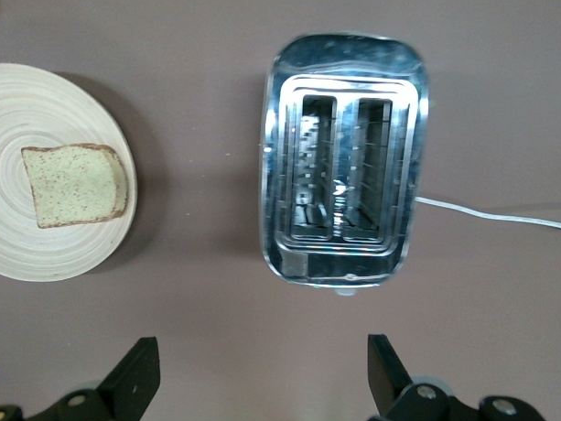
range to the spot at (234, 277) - 561 mm.
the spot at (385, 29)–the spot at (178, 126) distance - 319 mm.
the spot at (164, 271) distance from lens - 562 mm.
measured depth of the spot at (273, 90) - 328 mm.
